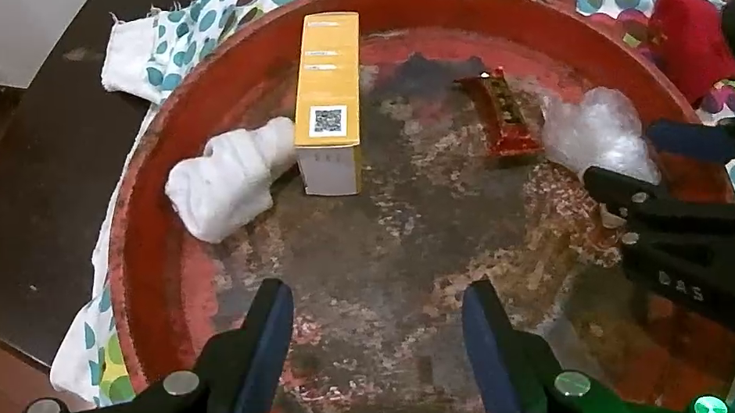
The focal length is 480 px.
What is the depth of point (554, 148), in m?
0.248
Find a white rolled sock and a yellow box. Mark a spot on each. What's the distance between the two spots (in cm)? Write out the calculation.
White rolled sock: pixel (227, 183), depth ≈ 21.5 cm
Yellow box: pixel (328, 91), depth ≈ 22.7 cm
Difference across the image ≈ 6.4 cm
Depth difference = 22.7 − 21.5 = 1.2 cm
Straight-line distance = √(difference across the image² + depth difference²) = √(6.4² + 1.2²) = 6.5 cm
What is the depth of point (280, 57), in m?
0.291
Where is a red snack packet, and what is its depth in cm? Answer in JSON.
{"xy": [504, 115], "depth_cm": 25.7}
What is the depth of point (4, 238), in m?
0.392
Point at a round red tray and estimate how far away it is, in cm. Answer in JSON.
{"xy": [148, 248], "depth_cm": 21.9}
